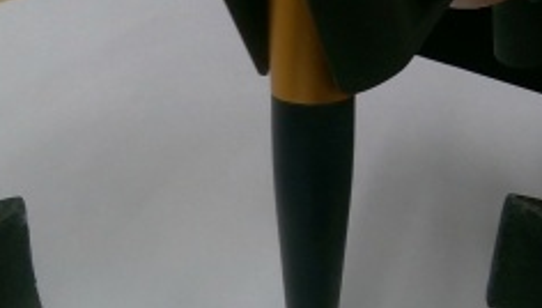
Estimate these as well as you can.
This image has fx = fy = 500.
Which is the more faraway one, point 226,235 or point 334,102?
point 226,235
Point 175,242 and point 341,155: which is further from the camera?
point 175,242
Say the depth of point 184,221. (in inches)
around 10.0 in
How far from the camera would you say point 244,136 is? (in inches)
around 13.1 in
For this image, determine the depth of point 451,219. (in inches)
around 11.9 in
